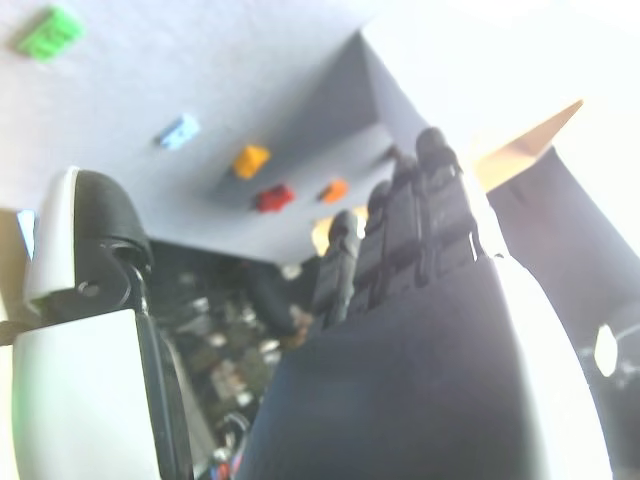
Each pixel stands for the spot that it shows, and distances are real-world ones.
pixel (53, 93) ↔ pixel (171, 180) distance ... 0.147 meters
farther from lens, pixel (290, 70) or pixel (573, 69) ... pixel (290, 70)
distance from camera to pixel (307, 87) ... 0.341 meters
